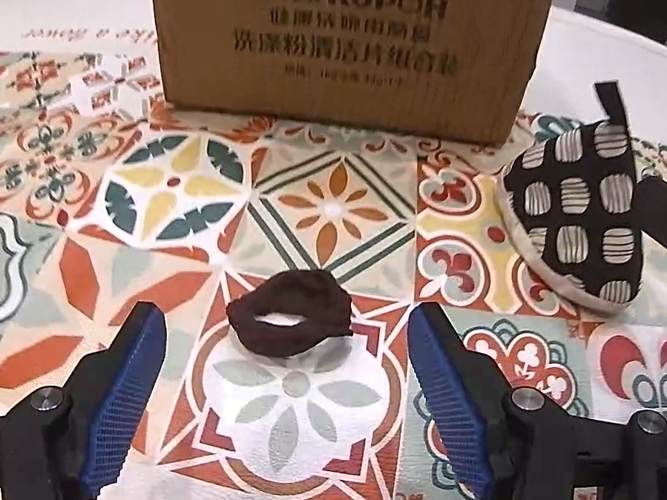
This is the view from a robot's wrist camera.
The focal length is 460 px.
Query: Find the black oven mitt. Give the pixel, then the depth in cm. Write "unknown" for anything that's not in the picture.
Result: (x=578, y=208), 18.8 cm
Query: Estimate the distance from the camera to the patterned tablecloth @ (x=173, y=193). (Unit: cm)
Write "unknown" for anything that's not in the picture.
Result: 25.0 cm.
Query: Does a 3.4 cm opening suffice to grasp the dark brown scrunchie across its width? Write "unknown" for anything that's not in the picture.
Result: no
